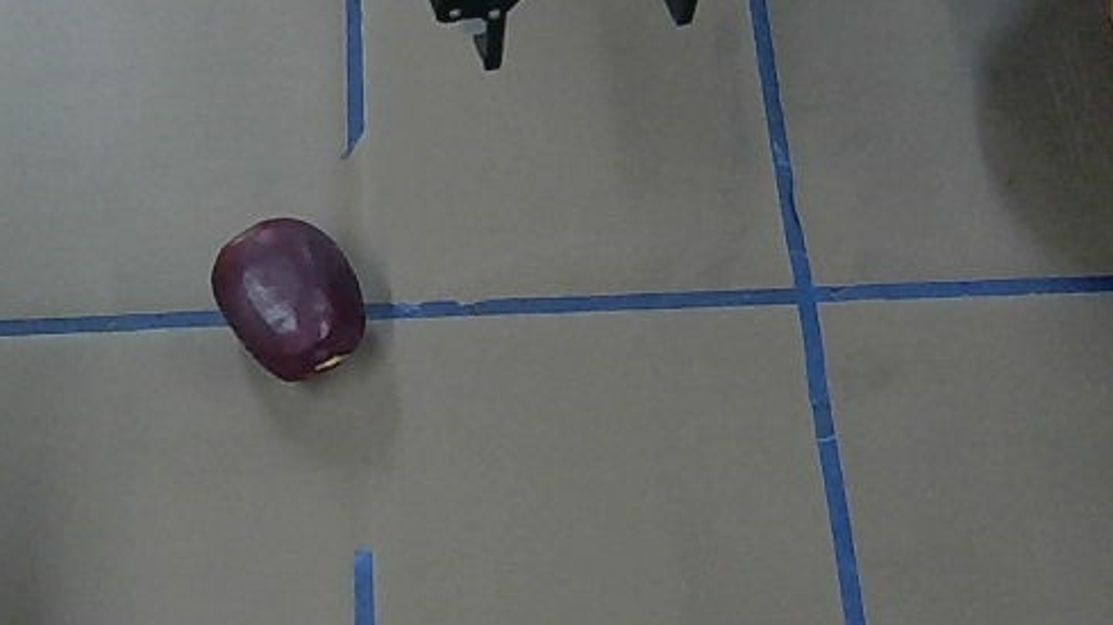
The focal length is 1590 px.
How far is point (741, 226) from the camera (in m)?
0.896
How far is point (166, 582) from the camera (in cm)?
82.8
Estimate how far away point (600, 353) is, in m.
0.866
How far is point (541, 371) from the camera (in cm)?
86.5
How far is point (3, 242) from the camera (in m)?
0.913
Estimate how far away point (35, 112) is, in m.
0.950
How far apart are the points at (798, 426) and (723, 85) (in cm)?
21.7
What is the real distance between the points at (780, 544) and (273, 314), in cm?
28.7
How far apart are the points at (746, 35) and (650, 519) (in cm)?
30.8
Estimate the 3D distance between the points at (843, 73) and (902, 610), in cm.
32.1
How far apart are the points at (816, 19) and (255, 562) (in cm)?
46.5
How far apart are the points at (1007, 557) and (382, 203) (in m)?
0.380
